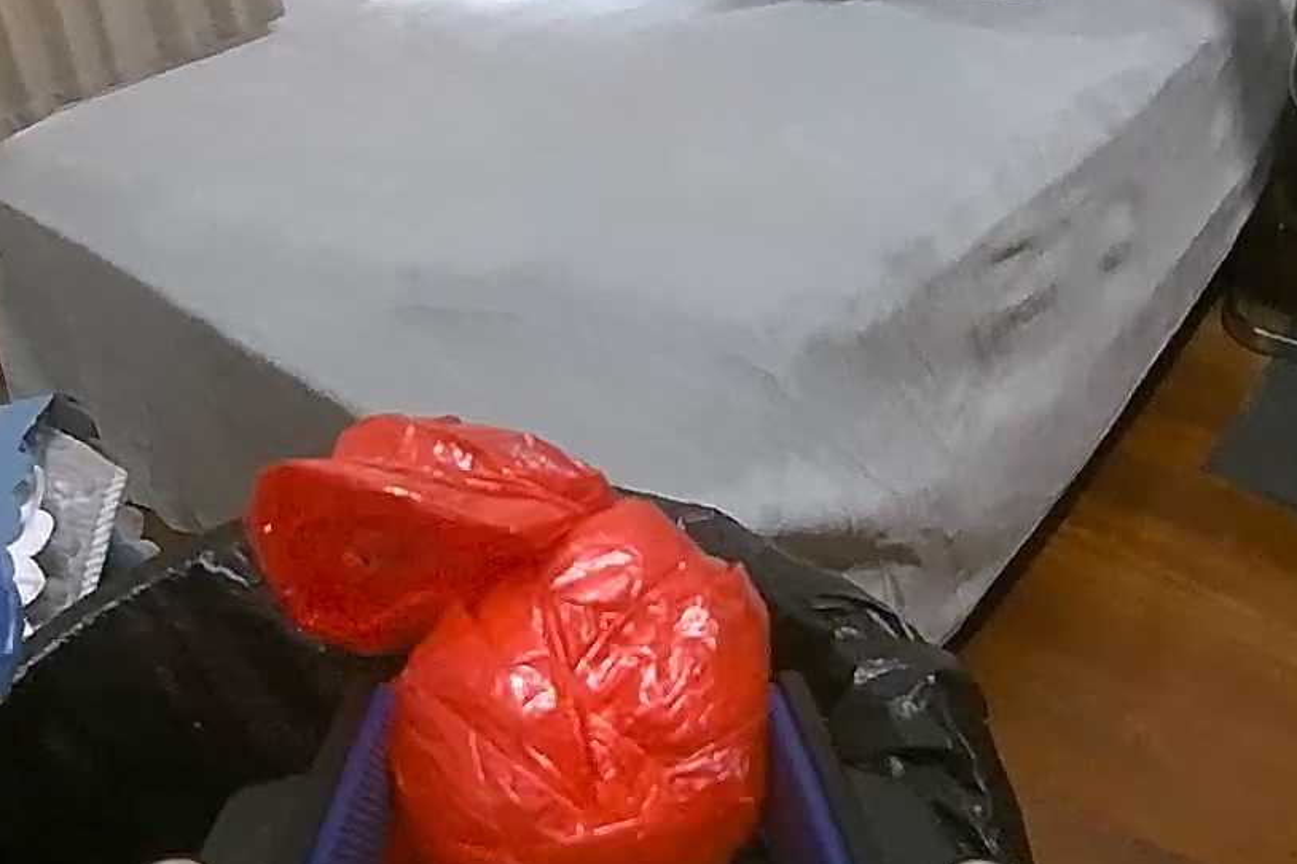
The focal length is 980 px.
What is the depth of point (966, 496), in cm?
66.8
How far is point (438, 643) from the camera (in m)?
0.116
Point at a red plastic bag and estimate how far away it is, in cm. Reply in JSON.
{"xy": [577, 746], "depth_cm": 10.3}
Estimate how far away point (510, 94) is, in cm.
100.3
